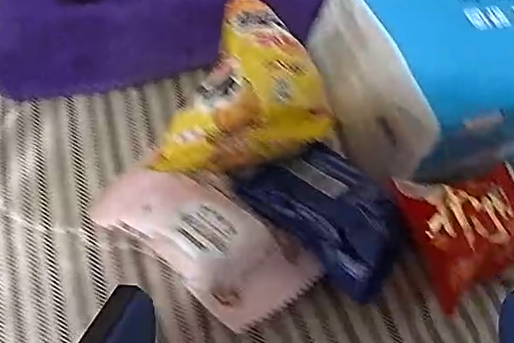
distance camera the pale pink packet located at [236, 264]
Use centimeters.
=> 17.3 centimeters
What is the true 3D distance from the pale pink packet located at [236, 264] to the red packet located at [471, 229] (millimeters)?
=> 85 millimeters
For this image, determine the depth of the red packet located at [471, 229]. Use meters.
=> 0.192 meters
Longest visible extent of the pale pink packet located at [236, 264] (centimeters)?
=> 7.2 centimeters
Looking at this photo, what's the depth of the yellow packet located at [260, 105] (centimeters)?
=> 16.6 centimeters
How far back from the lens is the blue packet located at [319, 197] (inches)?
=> 7.6 inches
